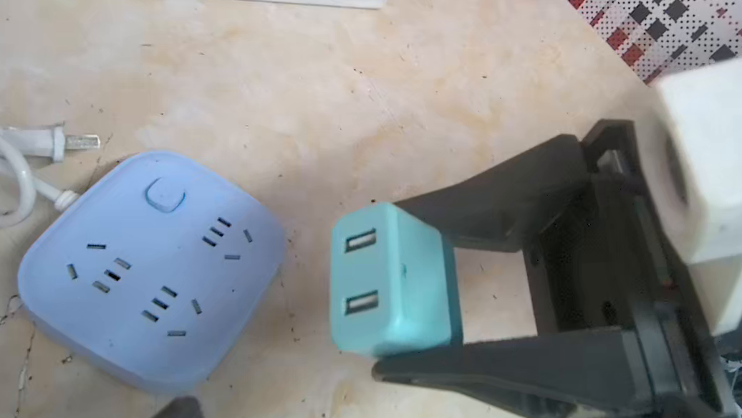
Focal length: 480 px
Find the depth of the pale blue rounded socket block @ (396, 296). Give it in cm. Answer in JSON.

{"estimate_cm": 14.0}

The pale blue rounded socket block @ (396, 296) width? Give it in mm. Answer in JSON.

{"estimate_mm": 41}

